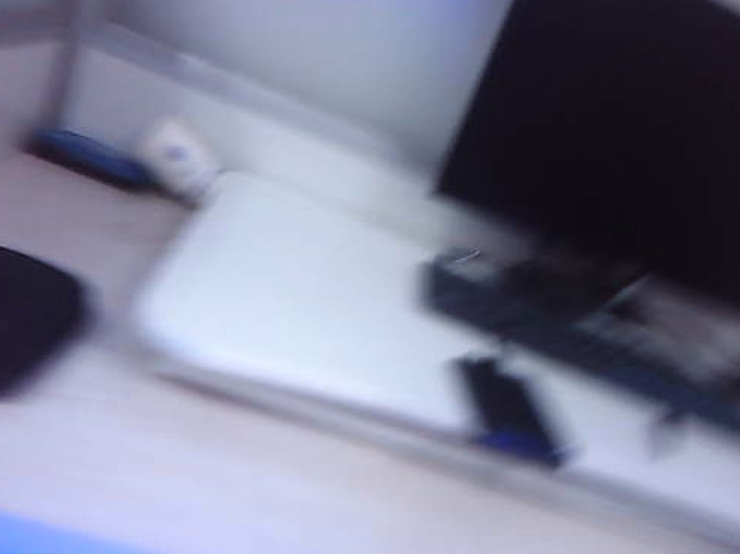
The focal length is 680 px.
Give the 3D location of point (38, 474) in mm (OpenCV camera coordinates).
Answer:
(-186, 112, 394)

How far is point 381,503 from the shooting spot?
490 millimetres

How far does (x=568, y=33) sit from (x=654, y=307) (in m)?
0.43

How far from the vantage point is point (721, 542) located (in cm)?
59.8

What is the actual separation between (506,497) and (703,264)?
1.562 feet

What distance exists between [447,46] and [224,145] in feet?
1.02

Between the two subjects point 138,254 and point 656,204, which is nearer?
point 138,254

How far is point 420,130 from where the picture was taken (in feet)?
3.02

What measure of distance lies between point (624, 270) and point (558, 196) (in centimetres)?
13.5

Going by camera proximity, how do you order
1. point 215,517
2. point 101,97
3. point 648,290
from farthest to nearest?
point 648,290
point 101,97
point 215,517

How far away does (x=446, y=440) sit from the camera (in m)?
0.55

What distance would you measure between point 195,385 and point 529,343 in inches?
13.51

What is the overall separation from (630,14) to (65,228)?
63.3 centimetres

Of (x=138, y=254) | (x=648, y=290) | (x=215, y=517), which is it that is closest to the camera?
(x=215, y=517)

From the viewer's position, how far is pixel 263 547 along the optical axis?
41.0cm

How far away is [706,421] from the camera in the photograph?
706mm

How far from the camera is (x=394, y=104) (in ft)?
2.97

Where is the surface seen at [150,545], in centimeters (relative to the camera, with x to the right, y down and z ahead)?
(-12.0, 14.8, 37.9)

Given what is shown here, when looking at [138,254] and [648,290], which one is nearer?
[138,254]

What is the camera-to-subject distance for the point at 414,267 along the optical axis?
32.06 inches

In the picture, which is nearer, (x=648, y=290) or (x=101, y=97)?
(x=101, y=97)

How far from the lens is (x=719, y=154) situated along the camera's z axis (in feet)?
2.66

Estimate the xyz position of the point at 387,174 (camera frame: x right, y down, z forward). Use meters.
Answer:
(0.023, -0.136, 0.914)
